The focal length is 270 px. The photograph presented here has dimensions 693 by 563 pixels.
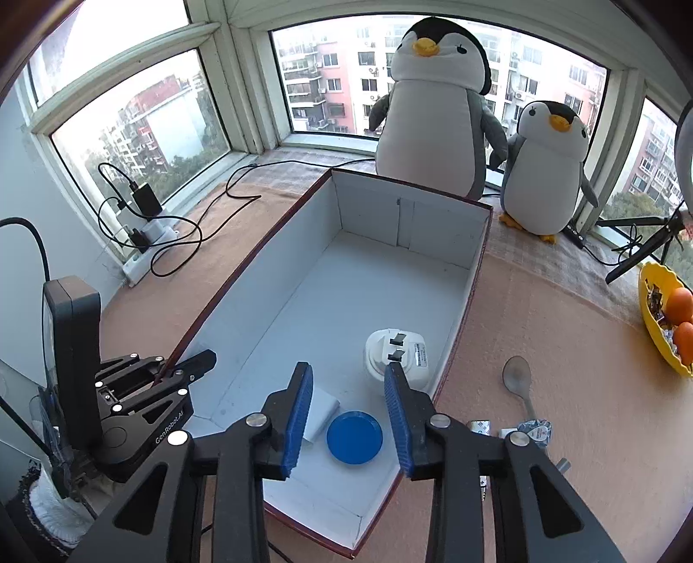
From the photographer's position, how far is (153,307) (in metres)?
0.338

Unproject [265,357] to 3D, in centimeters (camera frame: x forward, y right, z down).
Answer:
(27.7, -8.9, 6.2)

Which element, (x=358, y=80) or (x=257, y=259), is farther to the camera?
(x=358, y=80)

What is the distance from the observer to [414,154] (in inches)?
13.09

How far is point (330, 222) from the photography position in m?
0.334

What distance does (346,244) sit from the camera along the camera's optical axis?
1.162 feet

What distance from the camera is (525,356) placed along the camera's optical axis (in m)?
0.247

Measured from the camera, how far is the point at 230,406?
0.249m

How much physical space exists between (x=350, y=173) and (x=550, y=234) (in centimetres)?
31.8

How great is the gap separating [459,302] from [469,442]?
0.251m

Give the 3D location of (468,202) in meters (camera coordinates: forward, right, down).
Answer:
(0.238, 0.122, -0.100)

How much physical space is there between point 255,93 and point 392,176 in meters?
0.388

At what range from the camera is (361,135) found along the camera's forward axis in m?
0.504

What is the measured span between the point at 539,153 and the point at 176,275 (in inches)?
22.30

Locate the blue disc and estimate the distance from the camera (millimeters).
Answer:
[354,438], 212 millimeters

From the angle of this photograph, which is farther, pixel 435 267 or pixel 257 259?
pixel 435 267

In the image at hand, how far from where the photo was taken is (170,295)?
13.63 inches

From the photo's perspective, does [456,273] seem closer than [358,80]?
Yes
